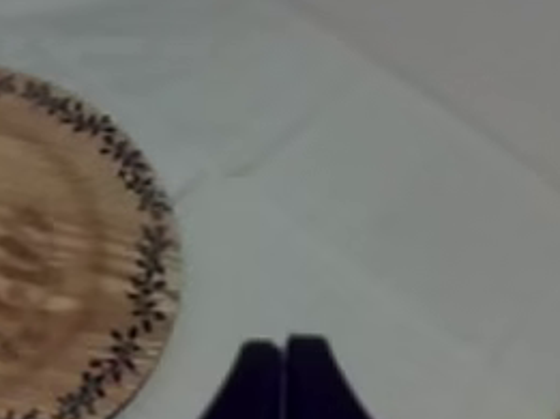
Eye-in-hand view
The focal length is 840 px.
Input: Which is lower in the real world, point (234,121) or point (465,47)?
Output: point (234,121)
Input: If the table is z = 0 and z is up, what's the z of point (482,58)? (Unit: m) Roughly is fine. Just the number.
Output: 0.05
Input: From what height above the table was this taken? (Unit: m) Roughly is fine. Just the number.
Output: 0.43
